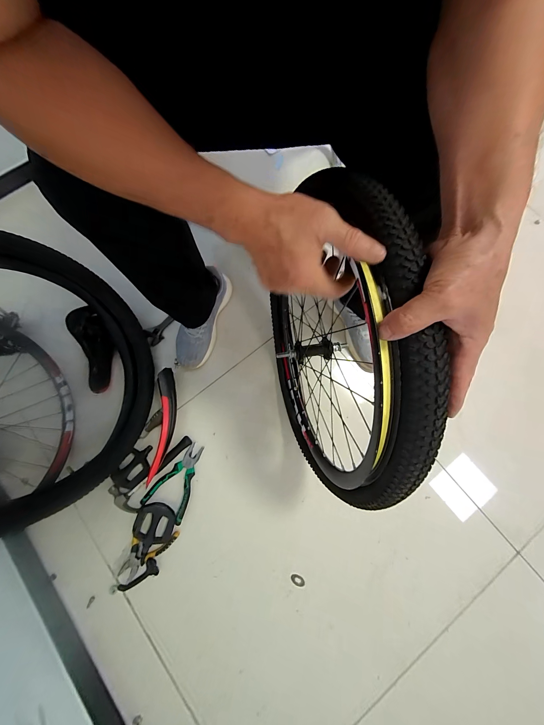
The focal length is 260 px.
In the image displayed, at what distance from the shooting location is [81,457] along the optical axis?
67.3 centimetres

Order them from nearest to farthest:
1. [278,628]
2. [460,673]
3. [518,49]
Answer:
[518,49] < [278,628] < [460,673]

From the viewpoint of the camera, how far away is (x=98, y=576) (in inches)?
24.53

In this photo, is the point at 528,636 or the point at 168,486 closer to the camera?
the point at 168,486

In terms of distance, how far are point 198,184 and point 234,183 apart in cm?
3.3

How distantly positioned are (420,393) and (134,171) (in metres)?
0.335

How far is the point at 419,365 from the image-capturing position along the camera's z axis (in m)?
0.248

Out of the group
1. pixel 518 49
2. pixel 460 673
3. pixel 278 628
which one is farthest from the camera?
pixel 460 673

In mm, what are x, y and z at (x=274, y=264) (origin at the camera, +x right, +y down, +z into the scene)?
(3, -101, 269)

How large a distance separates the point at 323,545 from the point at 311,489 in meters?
0.132

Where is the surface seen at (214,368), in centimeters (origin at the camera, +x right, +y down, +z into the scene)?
(-16.3, 1.6, 74.5)

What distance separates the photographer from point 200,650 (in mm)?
586

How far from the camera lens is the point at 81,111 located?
20.4 centimetres

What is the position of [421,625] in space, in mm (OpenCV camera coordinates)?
(336, 593, 588)

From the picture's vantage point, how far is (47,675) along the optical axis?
0.533 m

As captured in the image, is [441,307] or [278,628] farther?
[278,628]

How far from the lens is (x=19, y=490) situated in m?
0.664

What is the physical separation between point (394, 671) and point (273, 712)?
27.6 centimetres

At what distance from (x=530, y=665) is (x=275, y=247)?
1861 mm

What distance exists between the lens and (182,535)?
64.5 centimetres

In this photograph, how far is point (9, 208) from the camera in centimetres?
73.9

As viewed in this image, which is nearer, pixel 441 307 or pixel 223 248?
pixel 441 307

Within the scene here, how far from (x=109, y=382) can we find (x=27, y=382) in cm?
17.0
